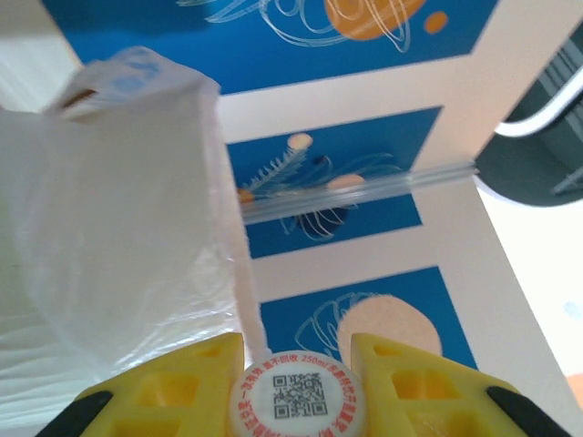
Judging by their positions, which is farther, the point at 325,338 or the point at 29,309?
the point at 325,338

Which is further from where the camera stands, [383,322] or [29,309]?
[383,322]

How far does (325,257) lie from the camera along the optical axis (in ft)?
2.960

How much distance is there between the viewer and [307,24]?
500 mm

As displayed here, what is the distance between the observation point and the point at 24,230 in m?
0.178

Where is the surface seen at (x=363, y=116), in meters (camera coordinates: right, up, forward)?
(0.143, 0.202, 0.710)

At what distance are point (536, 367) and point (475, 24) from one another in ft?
2.418

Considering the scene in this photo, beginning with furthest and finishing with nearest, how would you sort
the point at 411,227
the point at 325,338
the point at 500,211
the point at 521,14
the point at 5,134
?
the point at 500,211, the point at 411,227, the point at 325,338, the point at 521,14, the point at 5,134

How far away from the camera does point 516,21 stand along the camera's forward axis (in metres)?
0.578

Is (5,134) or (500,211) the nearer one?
(5,134)

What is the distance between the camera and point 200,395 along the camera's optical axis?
0.064 m

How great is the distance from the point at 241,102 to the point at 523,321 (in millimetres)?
809

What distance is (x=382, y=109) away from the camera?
70.1 centimetres

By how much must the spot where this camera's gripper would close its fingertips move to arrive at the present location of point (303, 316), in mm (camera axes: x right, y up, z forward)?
(26, -197, 750)

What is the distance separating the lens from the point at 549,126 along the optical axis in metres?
2.103

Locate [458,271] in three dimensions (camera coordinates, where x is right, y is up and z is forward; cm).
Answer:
(41.6, -13.4, 88.9)

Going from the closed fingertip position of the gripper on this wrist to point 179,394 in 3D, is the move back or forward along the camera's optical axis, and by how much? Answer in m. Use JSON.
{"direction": "back", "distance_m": 0.021}

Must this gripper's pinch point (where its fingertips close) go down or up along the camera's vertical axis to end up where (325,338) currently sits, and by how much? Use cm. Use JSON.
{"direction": "down", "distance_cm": 24.2}

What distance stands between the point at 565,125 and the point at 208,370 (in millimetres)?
2825

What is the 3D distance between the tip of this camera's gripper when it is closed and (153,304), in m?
0.122

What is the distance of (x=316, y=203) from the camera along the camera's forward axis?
94.6cm

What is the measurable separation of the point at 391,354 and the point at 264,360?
1.08 inches

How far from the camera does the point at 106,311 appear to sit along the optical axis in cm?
18.7

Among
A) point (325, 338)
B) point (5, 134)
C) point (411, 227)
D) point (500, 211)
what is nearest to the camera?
point (5, 134)

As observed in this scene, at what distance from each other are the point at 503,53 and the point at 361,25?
29.9 centimetres

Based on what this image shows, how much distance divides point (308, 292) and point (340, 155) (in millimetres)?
335

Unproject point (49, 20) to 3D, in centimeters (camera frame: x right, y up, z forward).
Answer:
(-28.9, 23.6, 42.3)
